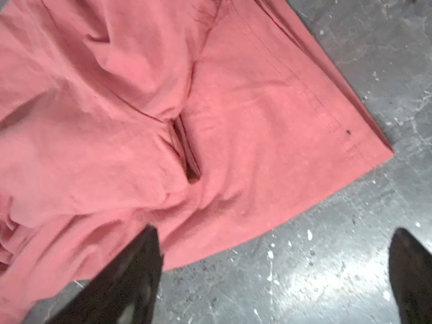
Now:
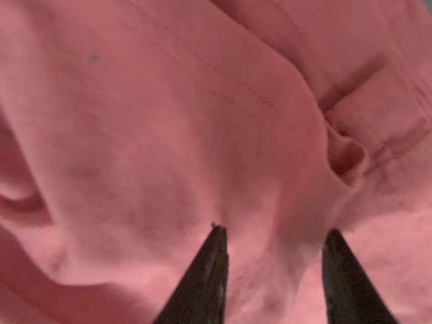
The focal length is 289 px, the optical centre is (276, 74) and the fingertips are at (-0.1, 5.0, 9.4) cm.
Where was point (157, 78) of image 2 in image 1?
out of view
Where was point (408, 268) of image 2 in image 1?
[244, 61]
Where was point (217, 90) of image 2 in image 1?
out of view
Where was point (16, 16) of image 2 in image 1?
out of view
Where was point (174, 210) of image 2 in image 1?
[151, 36]
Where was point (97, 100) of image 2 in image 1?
out of view
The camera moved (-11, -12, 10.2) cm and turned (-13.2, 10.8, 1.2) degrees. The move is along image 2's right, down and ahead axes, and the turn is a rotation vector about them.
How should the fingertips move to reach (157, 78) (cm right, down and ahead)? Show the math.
Same point in image 1: out of view, so can't triangulate
Depth ≈ 8.7 cm
Right of the camera = (x - centre x) × depth / focal length = (157 - 276) × 8.7 / 289 = -3.6 cm
Down from the camera = (y - centre y) × depth / focal length = (78 - 74) × 8.7 / 289 = 0.1 cm
Offset = (right, down, depth) - fingertips = (-3.6, 0.1, 8.7) - (-0.1, 5.0, 9.4) = (-3.5, -4.9, -0.7) cm
Between the fingers? no
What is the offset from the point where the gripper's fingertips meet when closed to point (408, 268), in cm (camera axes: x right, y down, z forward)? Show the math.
Same point in image 1: (244, 61)
Lens distortion: small
Without the rotation = (244, 61) rotated by (13.2, -10.8, -1.2) degrees = (183, -8)
Parallax in y = -8 - 268 = -276 px
Pixels from centre = -8 - 74 = -82 px
Depth = (focal length × move down - pixels from centre × move ahead) / parallax = (289 × (-12) - (-82) × 10.2) / (-276) = (-3468 - (-836.4)) / (-276) = -2631.6 / (-276) = 9.5 cm
Right of the camera ≈ 4.4 cm
Down from the camera ≈ 6.0 cm
Offset = (right, down, depth) - fingertips = (4.4, 6.0, 9.5) - (-0.1, 5.0, 9.4) = (4.5, 1.0, 0.1) cm
Between the fingers? maybe
